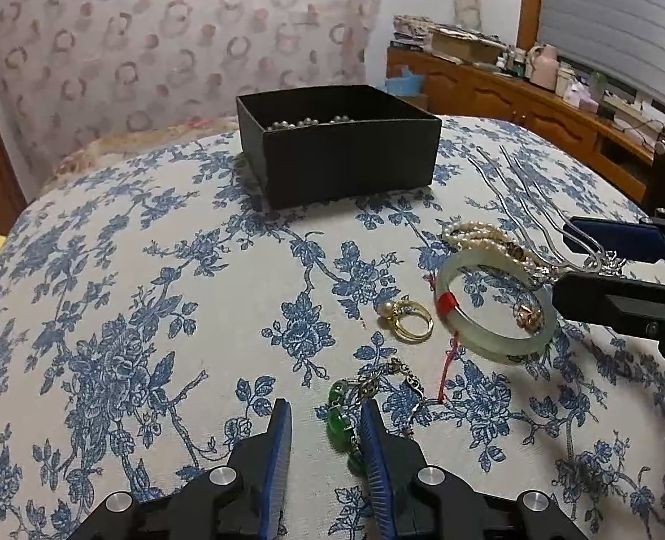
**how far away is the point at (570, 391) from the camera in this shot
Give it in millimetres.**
About 131 millimetres

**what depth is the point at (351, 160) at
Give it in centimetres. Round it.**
About 22 centimetres

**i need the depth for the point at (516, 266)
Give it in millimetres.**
About 185 millimetres

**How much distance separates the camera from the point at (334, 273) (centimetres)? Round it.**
About 18 centimetres

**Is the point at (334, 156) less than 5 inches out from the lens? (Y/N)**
N

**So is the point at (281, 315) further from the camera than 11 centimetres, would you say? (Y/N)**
Y

